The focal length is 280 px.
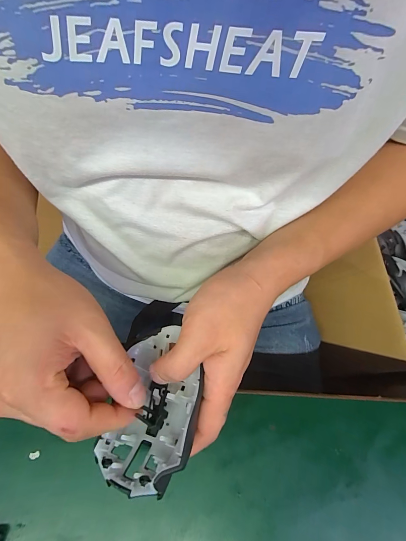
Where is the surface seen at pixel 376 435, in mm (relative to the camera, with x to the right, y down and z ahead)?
(153, 146, 249)

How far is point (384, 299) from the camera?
446 millimetres

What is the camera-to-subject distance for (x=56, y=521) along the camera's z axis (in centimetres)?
21.7

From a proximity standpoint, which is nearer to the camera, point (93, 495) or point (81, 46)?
point (81, 46)

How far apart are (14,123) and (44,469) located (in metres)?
0.27

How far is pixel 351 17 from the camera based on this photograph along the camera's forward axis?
13.9 cm

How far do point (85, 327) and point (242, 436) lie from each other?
6.64 inches

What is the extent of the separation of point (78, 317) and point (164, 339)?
8.2 centimetres

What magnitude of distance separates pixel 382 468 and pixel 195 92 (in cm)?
32.5

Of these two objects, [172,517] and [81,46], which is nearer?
[81,46]

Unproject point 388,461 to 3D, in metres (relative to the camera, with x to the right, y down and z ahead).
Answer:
(0.158, 0.162, 0.240)

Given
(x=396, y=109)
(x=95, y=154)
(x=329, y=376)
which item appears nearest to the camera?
(x=396, y=109)

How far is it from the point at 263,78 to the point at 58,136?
14.4 centimetres

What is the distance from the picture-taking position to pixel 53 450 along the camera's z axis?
0.24 m

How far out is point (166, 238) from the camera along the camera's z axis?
262 mm

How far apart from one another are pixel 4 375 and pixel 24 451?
0.439ft

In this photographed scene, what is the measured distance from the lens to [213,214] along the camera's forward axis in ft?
0.79

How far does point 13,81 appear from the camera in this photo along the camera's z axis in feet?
0.57

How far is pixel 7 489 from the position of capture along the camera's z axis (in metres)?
0.23

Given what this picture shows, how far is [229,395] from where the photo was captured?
0.21m

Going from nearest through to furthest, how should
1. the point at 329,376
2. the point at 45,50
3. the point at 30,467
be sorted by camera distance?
the point at 45,50
the point at 30,467
the point at 329,376

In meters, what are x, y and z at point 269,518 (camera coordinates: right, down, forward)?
(0.053, 0.197, 0.224)

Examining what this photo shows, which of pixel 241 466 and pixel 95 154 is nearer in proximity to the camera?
pixel 95 154
